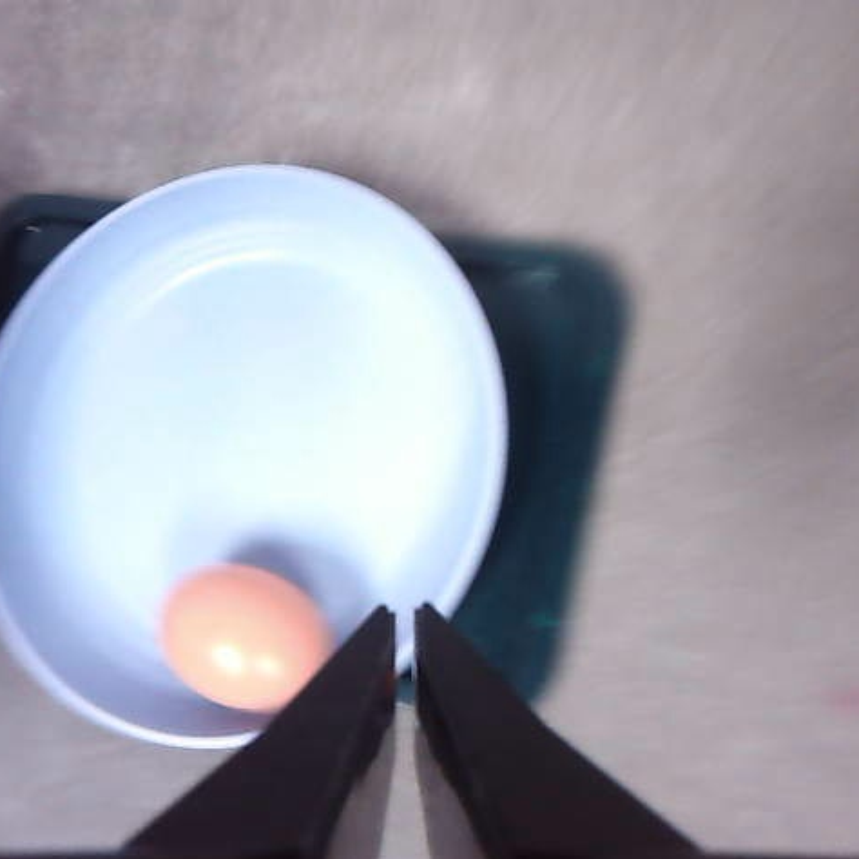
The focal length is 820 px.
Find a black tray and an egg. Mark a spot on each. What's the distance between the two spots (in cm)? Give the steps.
Black tray: pixel (553, 303), depth ≈ 28.1 cm
Egg: pixel (247, 638), depth ≈ 25.1 cm
Difference in the image plane ≈ 14.7 cm
Depth difference = 28.1 − 25.1 = 3.0 cm
Straight-line distance = √(difference in the image plane² + depth difference²) = √(14.7² + 3.0²) = 15.0 cm
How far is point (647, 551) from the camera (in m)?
0.266
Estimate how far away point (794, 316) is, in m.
0.263
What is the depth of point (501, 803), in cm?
7.2
